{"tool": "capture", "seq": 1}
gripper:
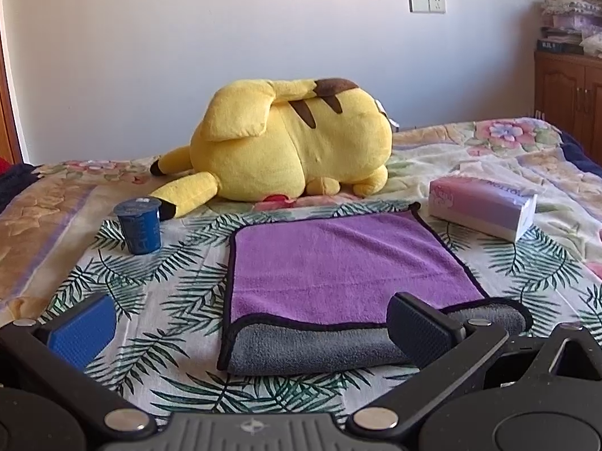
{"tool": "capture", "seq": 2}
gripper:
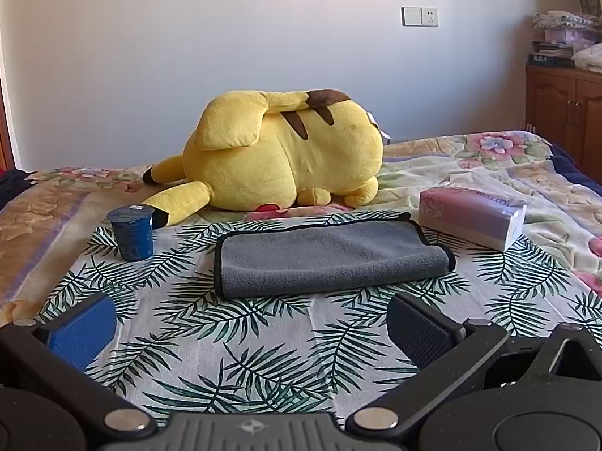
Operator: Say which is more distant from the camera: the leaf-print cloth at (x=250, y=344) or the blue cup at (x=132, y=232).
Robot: blue cup
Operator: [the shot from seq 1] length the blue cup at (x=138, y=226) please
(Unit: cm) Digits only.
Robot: 7.9
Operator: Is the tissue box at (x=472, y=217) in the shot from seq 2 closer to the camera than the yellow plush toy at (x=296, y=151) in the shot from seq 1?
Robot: Yes
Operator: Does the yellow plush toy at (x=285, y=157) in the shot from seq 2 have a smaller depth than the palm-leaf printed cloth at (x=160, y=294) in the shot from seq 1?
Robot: No
